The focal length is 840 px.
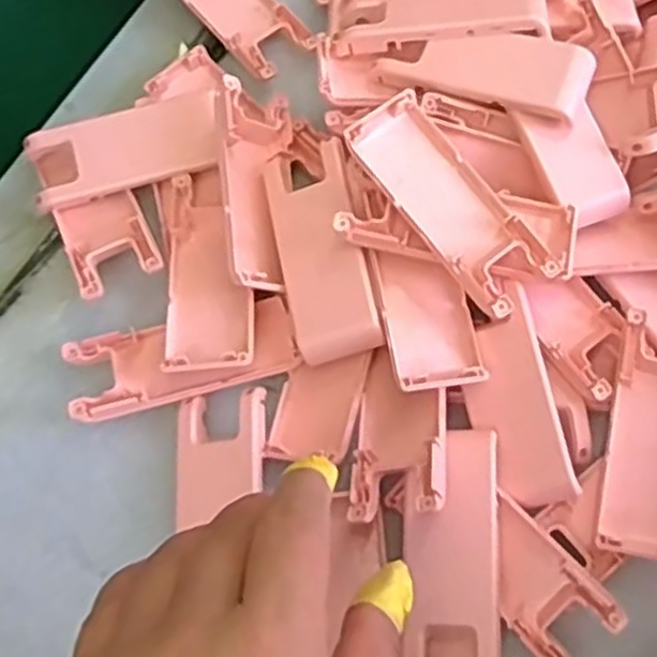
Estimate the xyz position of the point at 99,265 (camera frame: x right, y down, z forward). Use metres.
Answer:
(-0.106, -0.030, 0.402)

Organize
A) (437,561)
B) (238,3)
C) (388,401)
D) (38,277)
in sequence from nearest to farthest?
(437,561) → (388,401) → (38,277) → (238,3)

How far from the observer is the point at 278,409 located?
0.380m

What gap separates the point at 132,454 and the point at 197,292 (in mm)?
78

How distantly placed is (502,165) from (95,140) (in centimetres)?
19.4

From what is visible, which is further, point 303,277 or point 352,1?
point 352,1

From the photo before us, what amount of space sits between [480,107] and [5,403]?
0.255 metres

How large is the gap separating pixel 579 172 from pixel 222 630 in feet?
0.891

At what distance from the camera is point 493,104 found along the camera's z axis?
1.273 ft

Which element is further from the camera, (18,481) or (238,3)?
(238,3)

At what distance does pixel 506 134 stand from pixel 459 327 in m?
0.098

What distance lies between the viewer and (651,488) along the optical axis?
1.158ft

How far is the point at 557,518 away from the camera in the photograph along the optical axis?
1.169 feet

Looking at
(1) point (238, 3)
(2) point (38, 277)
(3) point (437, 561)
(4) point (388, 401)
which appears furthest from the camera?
(1) point (238, 3)

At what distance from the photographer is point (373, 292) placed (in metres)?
0.364

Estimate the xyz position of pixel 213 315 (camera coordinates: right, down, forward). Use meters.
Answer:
(-0.051, -0.006, 0.383)

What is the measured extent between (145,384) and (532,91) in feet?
0.725

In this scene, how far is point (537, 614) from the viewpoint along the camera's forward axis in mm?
340

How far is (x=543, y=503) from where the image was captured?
0.357 meters

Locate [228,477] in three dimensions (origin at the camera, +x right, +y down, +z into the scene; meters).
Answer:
(-0.041, 0.063, 0.359)

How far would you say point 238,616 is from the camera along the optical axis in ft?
0.690

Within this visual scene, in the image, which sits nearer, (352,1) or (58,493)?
(58,493)

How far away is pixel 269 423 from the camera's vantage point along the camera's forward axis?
1.230ft
